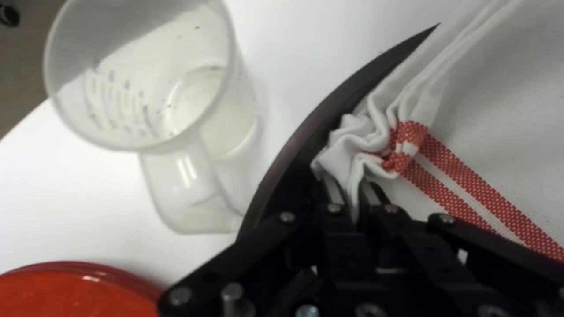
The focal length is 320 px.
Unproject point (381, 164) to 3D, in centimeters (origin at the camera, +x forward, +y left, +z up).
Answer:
(16.1, -5.0, -0.2)

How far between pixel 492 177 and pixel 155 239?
0.204 meters

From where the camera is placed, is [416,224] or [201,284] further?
[416,224]

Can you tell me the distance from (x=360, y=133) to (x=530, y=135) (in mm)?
82

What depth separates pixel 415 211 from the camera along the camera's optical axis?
0.568 ft

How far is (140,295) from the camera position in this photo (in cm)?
19.0

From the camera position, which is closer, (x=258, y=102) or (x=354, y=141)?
(x=354, y=141)

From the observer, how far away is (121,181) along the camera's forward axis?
228mm

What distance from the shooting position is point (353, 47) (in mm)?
217

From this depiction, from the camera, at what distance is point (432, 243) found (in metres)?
0.102

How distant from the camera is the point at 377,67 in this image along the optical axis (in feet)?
0.526

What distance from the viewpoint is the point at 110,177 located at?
0.230 m

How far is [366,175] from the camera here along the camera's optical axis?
0.163 meters

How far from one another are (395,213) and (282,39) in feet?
0.494

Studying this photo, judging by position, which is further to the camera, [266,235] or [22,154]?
[22,154]

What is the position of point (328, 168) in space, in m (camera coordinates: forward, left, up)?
(0.158, -0.023, -0.004)

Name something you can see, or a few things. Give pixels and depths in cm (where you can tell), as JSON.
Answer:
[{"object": "clear measuring cup", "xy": [145, 79]}, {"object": "towel", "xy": [494, 109], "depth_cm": 16.1}]

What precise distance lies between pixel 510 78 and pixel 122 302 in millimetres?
241
